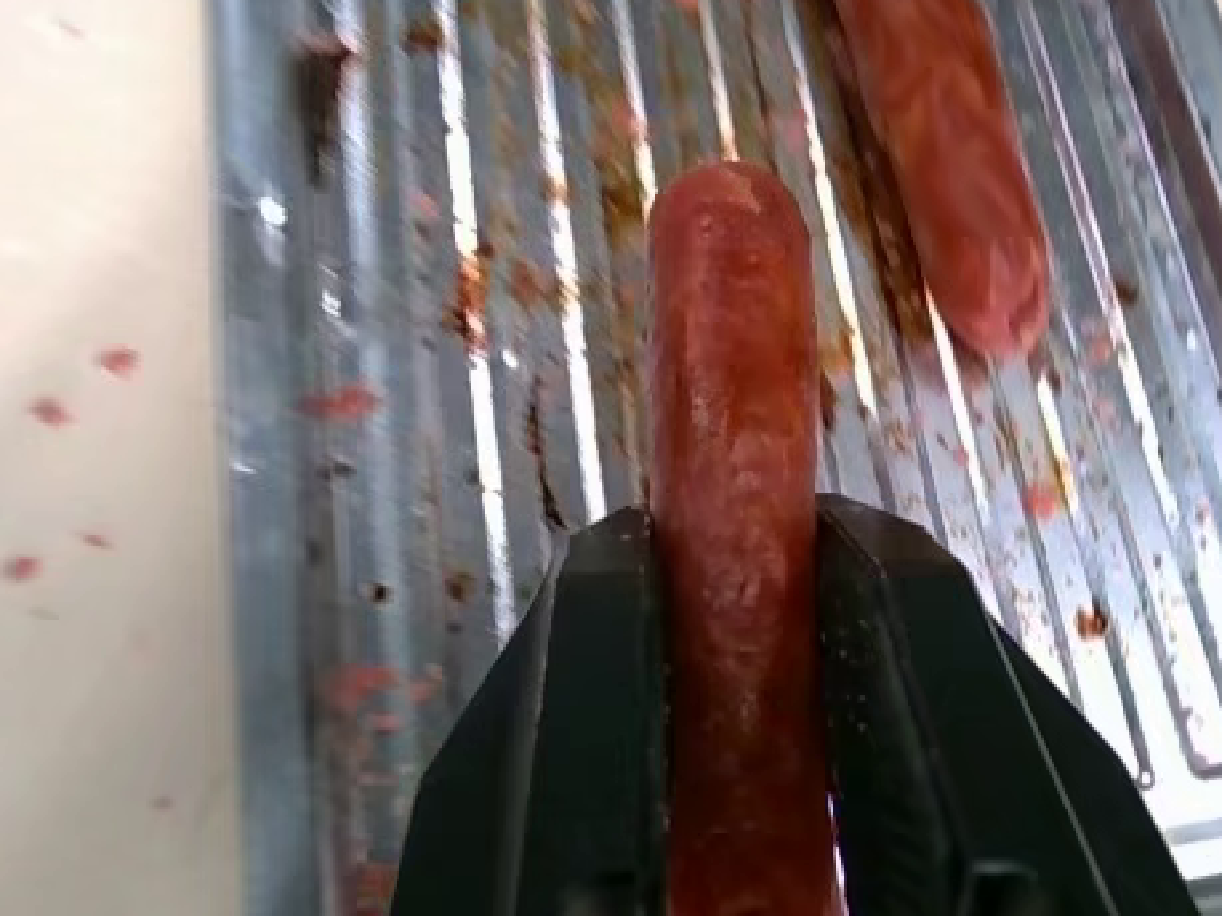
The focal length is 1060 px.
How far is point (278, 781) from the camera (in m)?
0.122
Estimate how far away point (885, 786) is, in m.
0.067
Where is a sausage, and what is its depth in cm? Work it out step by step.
Location: (914, 22)
Opposite edges: (864, 95), (994, 55)
Apparent span = √((994 − 864)² + (95 − 55)²) = 136 px
Real span ≈ 2.0 cm
Depth = focal length × real span / apparent span = 1060 × 2.0 / 136 = 15.6 cm
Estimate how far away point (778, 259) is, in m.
0.093
